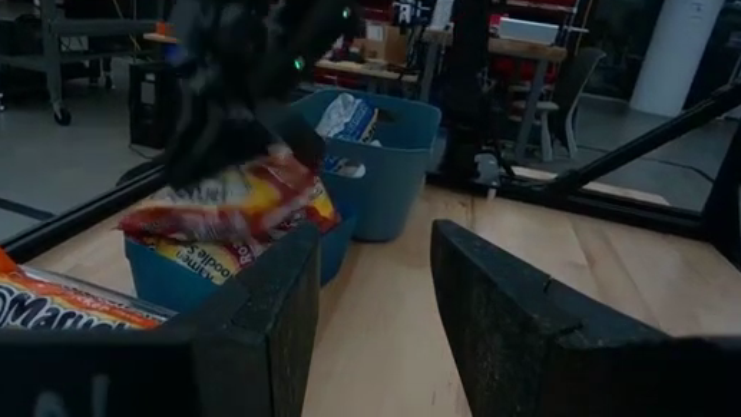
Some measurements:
**Question:** What's the distance between the gripper's fingertips and the top red-and-yellow packet near 244,205? Tell me briefly.
**Answer:** Around 9.7 in, I'd say.

